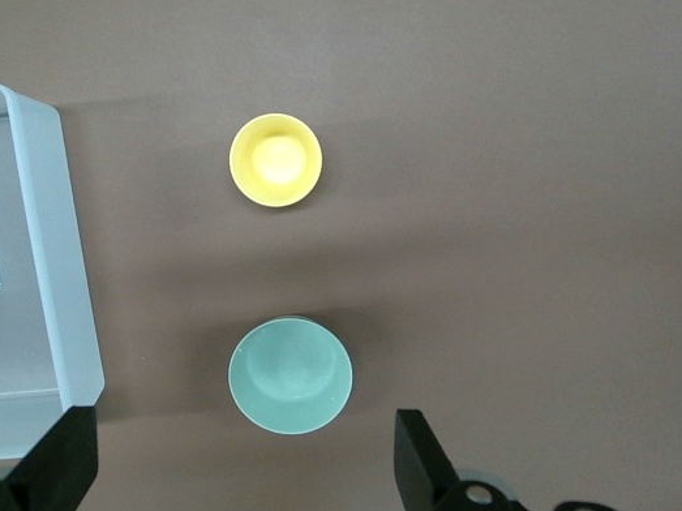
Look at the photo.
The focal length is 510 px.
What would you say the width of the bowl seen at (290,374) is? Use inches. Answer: approx. 4.9 inches
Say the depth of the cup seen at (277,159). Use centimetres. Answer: approx. 49.3 centimetres
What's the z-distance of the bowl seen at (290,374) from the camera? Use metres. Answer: approx. 0.536 metres
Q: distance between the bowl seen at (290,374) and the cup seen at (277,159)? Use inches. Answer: approx. 8.9 inches
